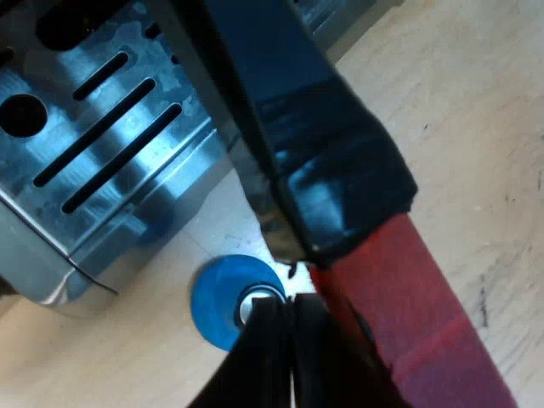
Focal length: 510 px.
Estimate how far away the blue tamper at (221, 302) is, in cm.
25.8
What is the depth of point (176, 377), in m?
0.27
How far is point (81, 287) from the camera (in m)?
0.21
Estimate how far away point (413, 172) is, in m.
0.31
